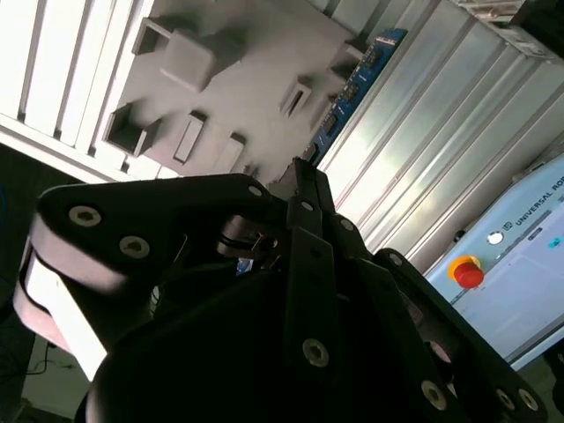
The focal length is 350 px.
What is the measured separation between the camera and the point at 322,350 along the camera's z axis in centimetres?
6.9

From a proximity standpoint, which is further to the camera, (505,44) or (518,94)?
(518,94)

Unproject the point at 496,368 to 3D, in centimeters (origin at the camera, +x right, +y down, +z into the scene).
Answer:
(5.8, 4.3, 9.2)

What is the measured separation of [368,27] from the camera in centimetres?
32.4

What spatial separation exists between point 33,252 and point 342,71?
29.5 centimetres

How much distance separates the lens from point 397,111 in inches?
14.15

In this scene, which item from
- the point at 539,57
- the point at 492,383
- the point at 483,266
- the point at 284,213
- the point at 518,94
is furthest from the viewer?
the point at 483,266

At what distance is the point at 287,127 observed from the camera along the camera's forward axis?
1.201ft

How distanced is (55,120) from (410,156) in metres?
0.39

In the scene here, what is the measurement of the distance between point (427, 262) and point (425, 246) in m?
0.03

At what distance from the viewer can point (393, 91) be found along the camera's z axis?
350 millimetres

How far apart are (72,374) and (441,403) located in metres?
2.11

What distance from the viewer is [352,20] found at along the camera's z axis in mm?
321

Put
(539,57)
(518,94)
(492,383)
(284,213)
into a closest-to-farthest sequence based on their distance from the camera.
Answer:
(492,383) → (284,213) → (539,57) → (518,94)

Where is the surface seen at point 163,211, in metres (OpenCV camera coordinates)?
(-0.030, 0.001, 0.088)

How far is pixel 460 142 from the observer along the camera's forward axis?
0.37 metres

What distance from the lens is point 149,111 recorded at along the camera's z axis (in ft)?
1.19

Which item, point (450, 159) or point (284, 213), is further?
point (450, 159)

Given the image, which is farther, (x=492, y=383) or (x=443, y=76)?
(x=443, y=76)

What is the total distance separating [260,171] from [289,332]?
1.086ft

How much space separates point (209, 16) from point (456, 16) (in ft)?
0.74

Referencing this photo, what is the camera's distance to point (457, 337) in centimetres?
10.1

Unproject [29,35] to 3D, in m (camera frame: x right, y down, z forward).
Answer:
(-0.247, -0.170, 0.339)
